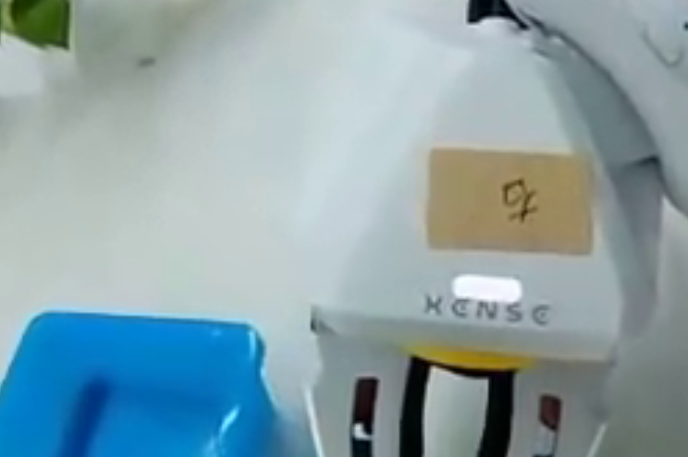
> The tan sticker — how wide is it in reality? I need it in centimeters.
1.5 centimeters.
